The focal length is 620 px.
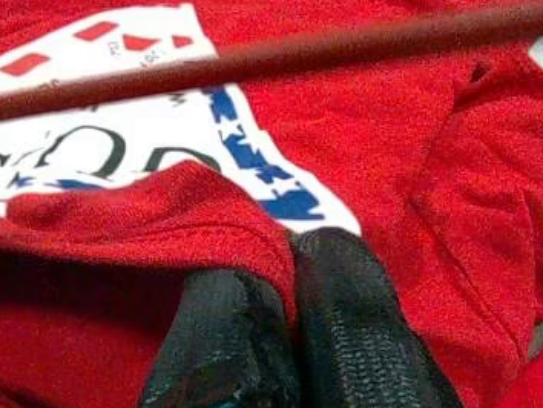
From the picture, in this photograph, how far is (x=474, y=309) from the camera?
6.99 inches

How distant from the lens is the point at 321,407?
62 millimetres

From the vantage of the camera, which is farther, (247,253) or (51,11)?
(51,11)

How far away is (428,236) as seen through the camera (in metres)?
0.20

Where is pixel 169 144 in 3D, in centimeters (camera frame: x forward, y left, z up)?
(23.9, 3.9, 2.3)

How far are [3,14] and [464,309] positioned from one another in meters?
0.34

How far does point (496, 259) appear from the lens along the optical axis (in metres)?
0.19

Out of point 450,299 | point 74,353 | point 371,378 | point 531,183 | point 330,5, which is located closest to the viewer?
point 371,378

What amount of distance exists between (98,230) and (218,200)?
24 mm

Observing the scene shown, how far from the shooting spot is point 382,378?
62 millimetres

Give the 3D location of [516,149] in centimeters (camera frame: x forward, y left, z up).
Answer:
(23.2, -8.8, 2.0)

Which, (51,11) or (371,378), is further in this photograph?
(51,11)

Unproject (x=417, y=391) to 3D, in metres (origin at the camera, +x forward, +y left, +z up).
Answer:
(0.062, -0.014, -0.018)

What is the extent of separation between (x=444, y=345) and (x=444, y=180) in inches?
2.82

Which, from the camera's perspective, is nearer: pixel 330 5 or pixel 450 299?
pixel 450 299

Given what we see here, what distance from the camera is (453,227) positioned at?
200 millimetres

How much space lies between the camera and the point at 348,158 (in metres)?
0.22

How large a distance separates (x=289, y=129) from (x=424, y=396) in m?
0.19

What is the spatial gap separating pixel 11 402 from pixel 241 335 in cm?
8.7

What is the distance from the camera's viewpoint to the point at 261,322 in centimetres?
6.8

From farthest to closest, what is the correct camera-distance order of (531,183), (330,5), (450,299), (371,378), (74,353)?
(330,5), (531,183), (450,299), (74,353), (371,378)

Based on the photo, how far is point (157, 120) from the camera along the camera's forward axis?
0.26 m

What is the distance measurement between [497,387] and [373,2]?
0.28m
